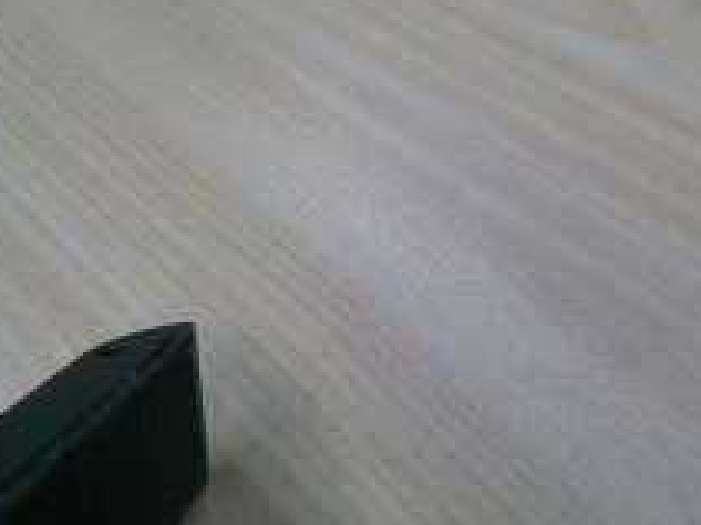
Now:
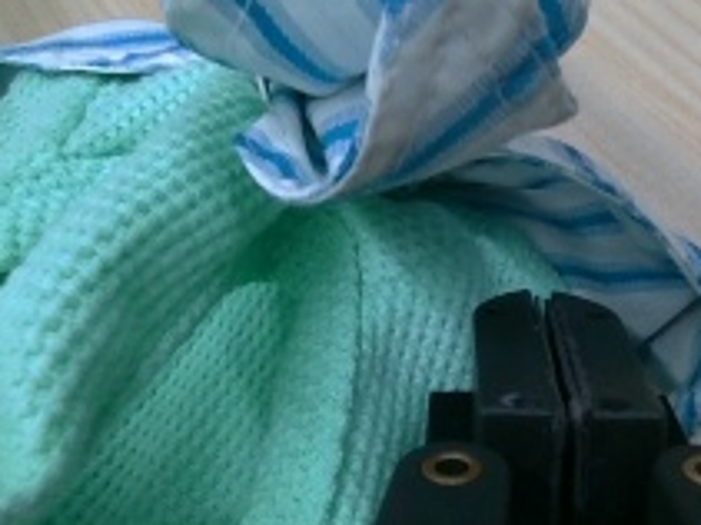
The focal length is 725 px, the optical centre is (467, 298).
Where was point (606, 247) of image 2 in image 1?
out of view
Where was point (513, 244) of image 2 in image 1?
out of view
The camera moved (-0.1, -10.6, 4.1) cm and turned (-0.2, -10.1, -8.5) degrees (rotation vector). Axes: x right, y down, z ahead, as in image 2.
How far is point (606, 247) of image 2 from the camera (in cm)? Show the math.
Same point in image 1: out of view, so can't triangulate
Estimated depth ≈ 10.4 cm
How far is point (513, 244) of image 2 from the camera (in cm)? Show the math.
Same point in image 1: out of view, so can't triangulate
Estimated depth ≈ 10.8 cm
